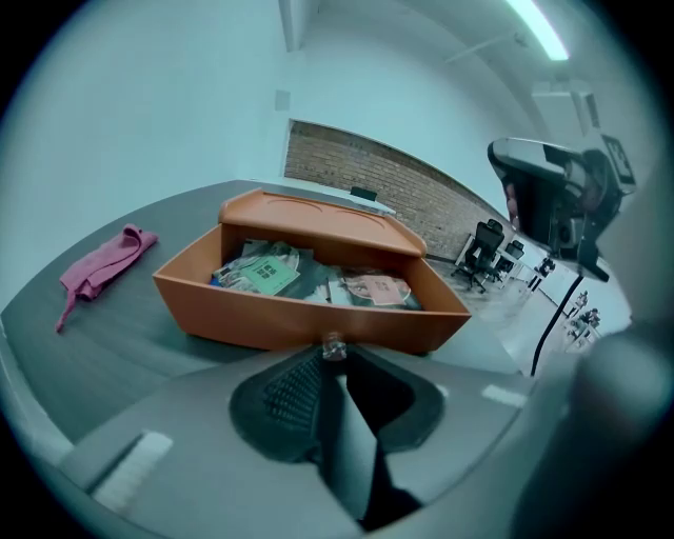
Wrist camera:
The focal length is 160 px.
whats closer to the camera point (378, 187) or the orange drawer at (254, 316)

orange drawer at (254, 316)

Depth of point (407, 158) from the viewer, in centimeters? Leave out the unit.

160.6

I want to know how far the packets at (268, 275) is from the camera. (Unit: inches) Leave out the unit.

5.4

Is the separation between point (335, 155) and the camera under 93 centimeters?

No.

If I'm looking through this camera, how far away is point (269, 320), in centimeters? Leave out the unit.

10.2

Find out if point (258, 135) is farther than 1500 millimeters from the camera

No.

